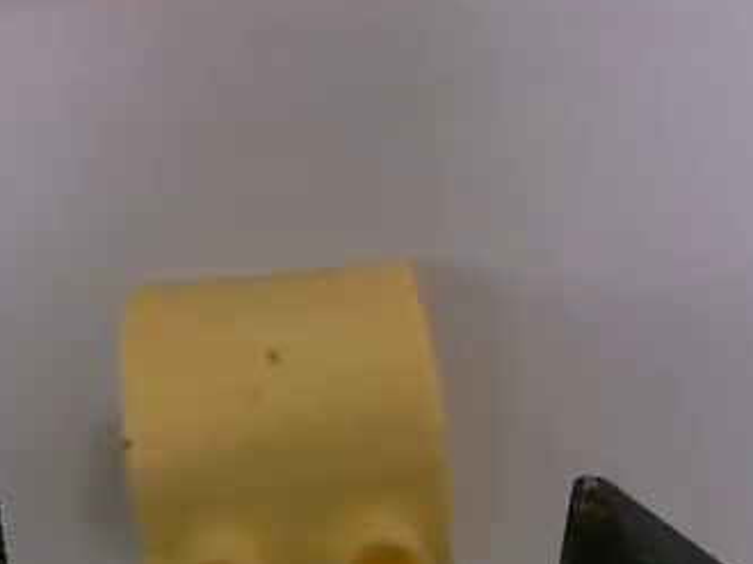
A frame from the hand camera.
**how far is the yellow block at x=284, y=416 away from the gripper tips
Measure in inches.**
0.7

